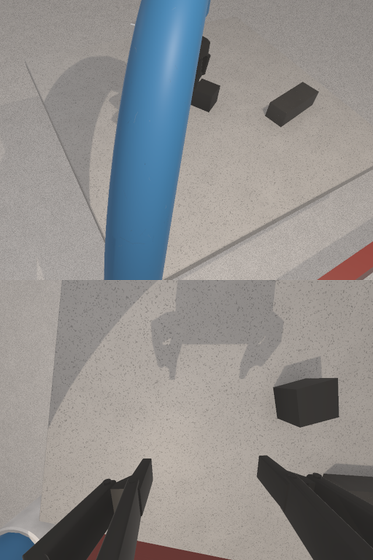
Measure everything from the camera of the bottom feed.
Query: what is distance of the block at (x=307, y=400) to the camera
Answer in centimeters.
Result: 20.6cm
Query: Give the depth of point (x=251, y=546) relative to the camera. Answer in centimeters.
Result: 33.7cm
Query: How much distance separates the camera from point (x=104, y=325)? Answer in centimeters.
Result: 22.5cm
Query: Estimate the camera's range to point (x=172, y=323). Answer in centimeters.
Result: 22.7cm
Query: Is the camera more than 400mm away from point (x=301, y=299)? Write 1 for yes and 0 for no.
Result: 0
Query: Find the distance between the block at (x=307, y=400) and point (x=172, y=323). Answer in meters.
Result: 0.212m
